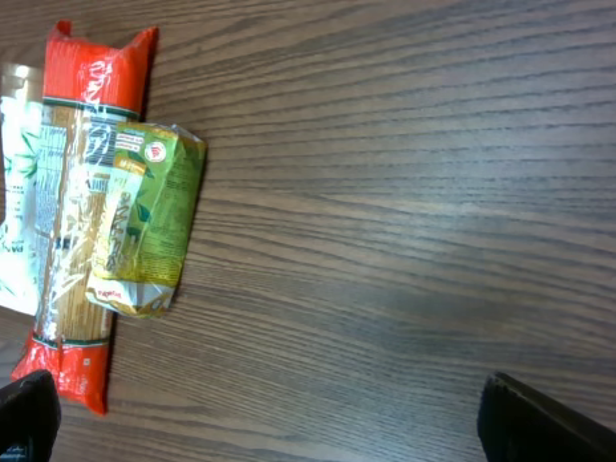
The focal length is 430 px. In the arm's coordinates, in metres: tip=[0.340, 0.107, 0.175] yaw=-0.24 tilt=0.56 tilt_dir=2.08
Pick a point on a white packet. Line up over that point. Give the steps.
White packet: at (1, 280)
Spot straight below the gripper: (388, 286)
Offset right in the picture ≈ -0.326 m
Offset up in the picture ≈ -0.012 m
Picture right, in the arm's axes = (cos(yaw), sin(yaw)) = (cos(-0.24), sin(-0.24)) = (0.971, -0.238)
Picture up, in the arm's axes = (-sin(yaw), cos(yaw)) = (0.238, 0.971)
Move = offset right * picture right + offset up * picture up = -0.326 * (0.971, -0.238) + (-0.012) * (0.238, 0.971) = (-0.319, 0.066) m
Goal = tip + move = (0.340, 0.107) + (-0.319, 0.066) = (0.021, 0.173) m
Distance to move = sqrt((-0.319)^2 + 0.066^2) = 0.326 m
Lined up to begin with (within 0.02 m)? 0.326 >= 0.02, so no
